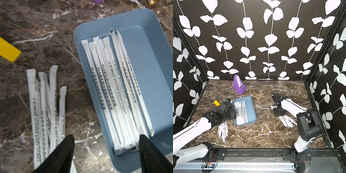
Determine whether the spot at (x=23, y=165) is located at a distance greater than 50cm from the camera. Answer yes or no.
=> no
What depth would a depth sensor at the camera report for the storage box at (x=162, y=83)?
=> 19.9cm
how far away is the spot at (x=131, y=142) from the camera in this shot
=> 18.5cm
Distance of the spot at (x=19, y=110) from the lens?
=> 22.9cm
camera to the spot at (x=15, y=30) distance pls
=> 26.1cm
How far is the storage box at (x=162, y=83) to the spot at (x=155, y=12)?
=> 18.7cm
Give the 3D distance separating the spot at (x=23, y=165) and the spot at (x=19, y=110).
=> 9.7cm
depth from camera for the spot at (x=14, y=66)
=> 24.7cm
